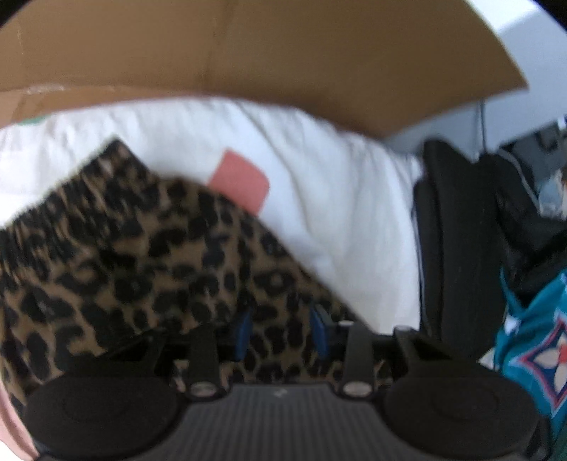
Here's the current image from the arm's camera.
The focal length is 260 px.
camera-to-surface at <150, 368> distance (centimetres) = 6.2
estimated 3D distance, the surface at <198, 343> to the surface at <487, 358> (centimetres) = 47.0
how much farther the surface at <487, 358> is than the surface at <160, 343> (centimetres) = 23.1
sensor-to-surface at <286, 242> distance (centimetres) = 21.1
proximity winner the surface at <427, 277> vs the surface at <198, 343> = surface at <198, 343>
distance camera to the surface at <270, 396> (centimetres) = 5.6
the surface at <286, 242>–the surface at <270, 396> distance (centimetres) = 16.0
